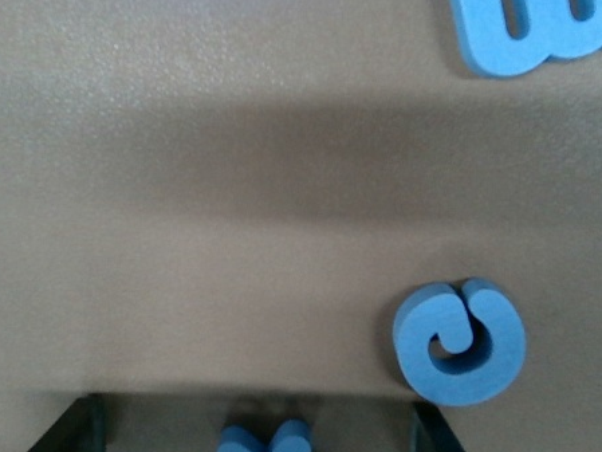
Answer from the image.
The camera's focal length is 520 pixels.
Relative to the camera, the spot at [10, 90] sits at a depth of 12.6 cm.
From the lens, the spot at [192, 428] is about 14.5 cm away.
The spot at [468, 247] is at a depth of 13.3 cm.
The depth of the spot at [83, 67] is 12.5 cm.
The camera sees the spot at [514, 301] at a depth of 13.6 cm.
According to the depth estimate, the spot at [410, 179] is 13.0 cm from the camera.
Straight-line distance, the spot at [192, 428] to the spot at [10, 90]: 10.1 cm.
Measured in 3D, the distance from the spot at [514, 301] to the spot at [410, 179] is 4.3 cm.
